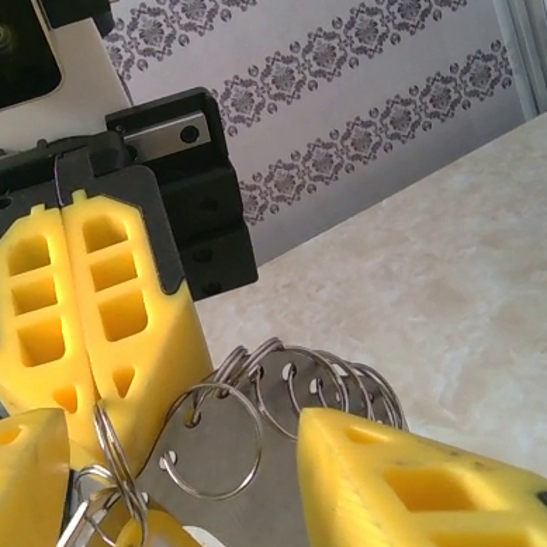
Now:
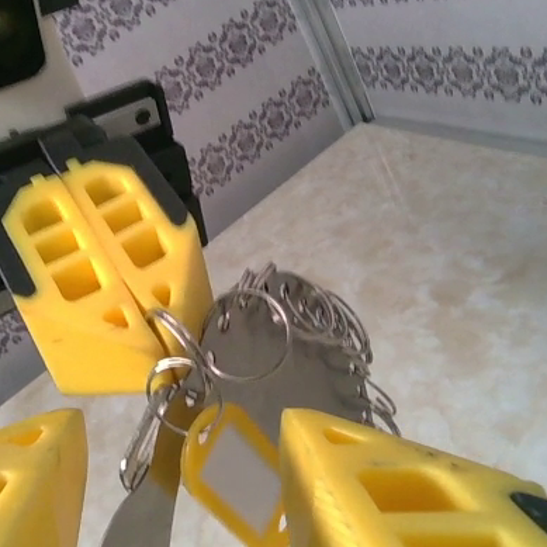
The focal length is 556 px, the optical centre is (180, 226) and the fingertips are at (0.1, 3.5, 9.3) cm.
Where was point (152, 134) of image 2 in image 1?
[204, 151]
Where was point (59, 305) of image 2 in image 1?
[14, 369]
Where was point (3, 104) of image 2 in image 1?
[36, 112]
